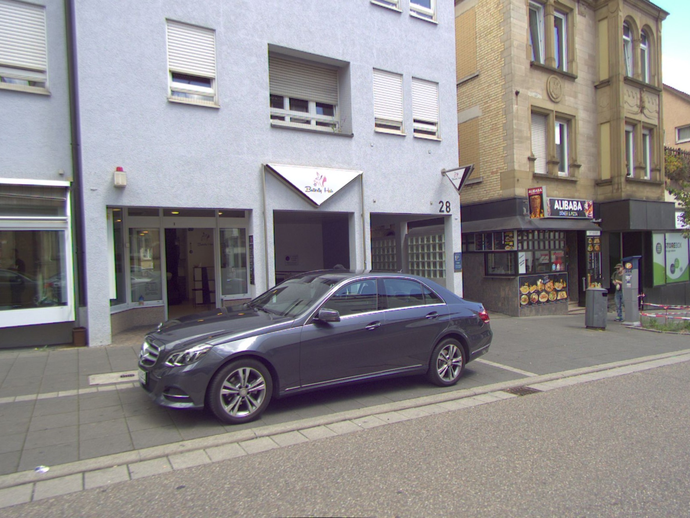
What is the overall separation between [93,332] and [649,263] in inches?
778

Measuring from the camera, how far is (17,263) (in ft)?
33.0

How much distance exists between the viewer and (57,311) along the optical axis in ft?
22.8

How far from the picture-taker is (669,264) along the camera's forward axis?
62.8ft

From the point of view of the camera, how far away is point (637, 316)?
12.2m

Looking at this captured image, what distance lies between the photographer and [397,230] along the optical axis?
45.3 ft

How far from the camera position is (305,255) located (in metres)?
17.8

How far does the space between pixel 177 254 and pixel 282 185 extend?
7079 mm

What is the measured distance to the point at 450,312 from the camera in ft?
18.5

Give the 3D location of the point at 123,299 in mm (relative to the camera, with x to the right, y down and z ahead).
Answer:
(-4841, 847, 9048)

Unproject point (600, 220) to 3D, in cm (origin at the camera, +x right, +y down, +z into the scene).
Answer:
(918, -131, 1576)

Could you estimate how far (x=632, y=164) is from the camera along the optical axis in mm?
16297

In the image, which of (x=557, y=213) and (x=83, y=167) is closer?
(x=83, y=167)

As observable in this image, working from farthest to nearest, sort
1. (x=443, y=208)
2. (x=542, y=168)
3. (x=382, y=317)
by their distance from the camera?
(x=542, y=168), (x=443, y=208), (x=382, y=317)

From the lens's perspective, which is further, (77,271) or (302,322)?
(77,271)

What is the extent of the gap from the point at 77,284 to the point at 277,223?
1006 cm

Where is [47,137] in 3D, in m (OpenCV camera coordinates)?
(-5.22, -2.04, 7.23)

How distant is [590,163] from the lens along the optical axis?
52.3ft

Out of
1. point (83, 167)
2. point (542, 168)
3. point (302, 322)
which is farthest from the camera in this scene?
point (542, 168)

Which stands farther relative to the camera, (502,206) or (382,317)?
(502,206)

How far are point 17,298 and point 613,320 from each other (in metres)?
16.1

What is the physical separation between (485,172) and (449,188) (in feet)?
10.0

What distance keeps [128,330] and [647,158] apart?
62.4 feet
